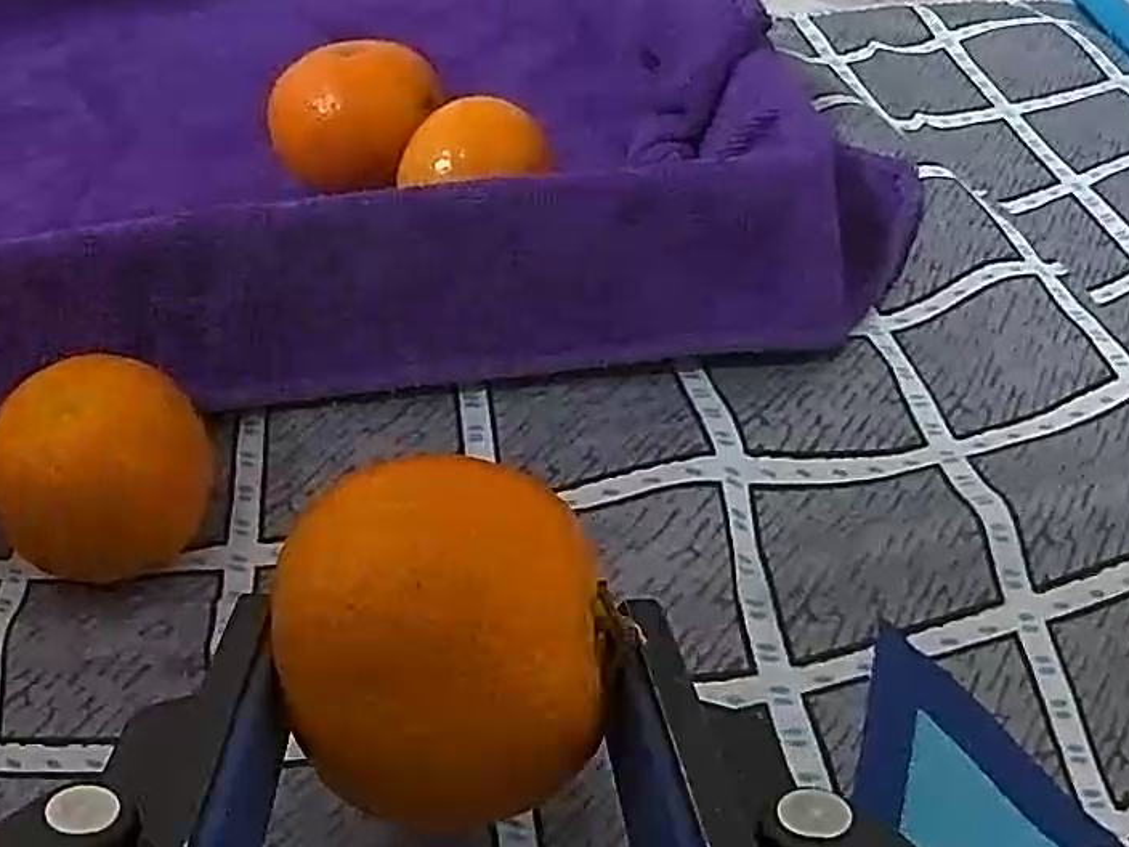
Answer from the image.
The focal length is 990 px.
<question>How wide must the gripper open to fit around the orange at column 433, row 602? I need it in centimeters. Just the number.</question>
<answer>3.4</answer>
<question>Depth estimate for the purple towel at column 77, row 182, please. I need it in centimeters. Just the number.</question>
<answer>24.6</answer>
<question>How far off is the orange at column 433, row 602 from whoever took this picture? I need it in centimeters. Just the number.</question>
<answer>9.5</answer>
